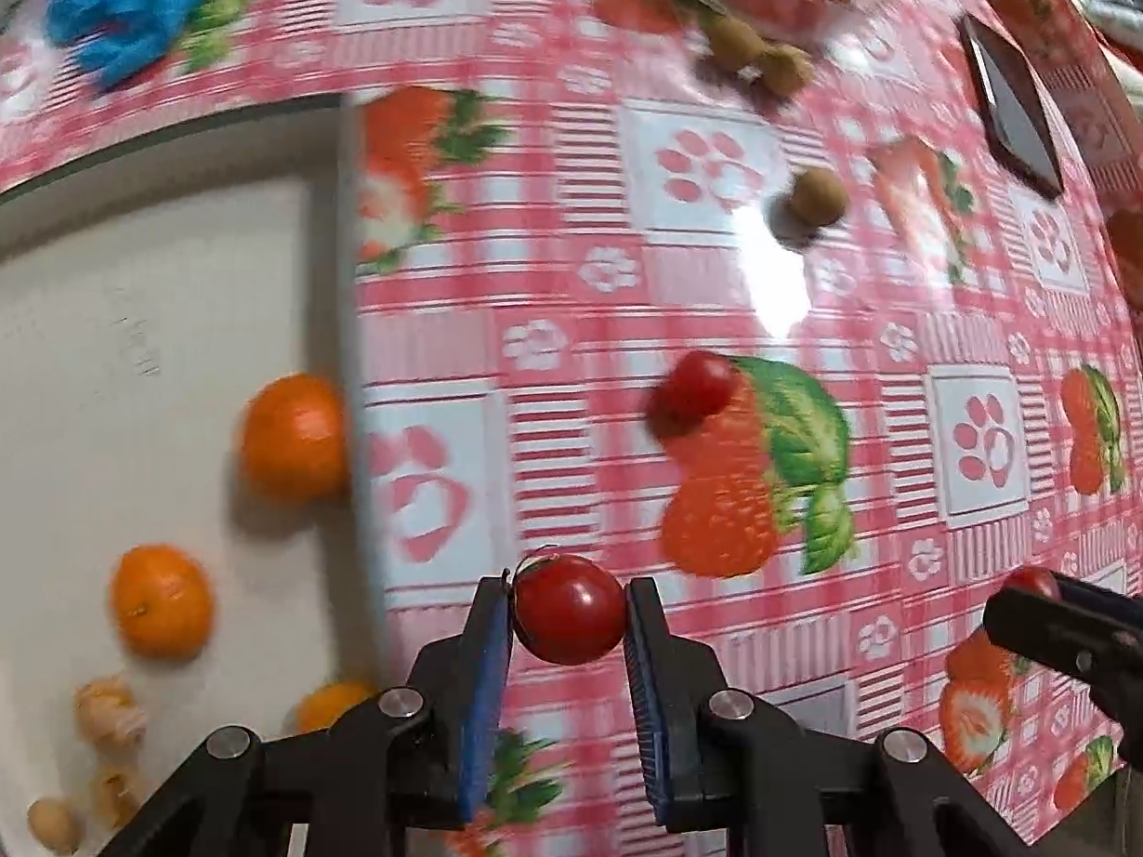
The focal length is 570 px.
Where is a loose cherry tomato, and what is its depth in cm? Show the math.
Location: (692, 389)
Opposite edges: (673, 367), (720, 410)
Size in pixels = √((720 − 673)² + (410 − 367)²) = 64 px
Physical size ≈ 2.1 cm
Distance from the camera = focal length × physical size / size in pixels = 570 × 2.1 / 64 = 18.7 cm
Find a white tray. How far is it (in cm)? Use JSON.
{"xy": [97, 332], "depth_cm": 16.3}
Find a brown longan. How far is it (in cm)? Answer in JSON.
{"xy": [819, 196], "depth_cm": 19.8}
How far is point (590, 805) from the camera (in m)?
0.177
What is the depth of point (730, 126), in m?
0.218
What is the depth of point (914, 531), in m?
0.208
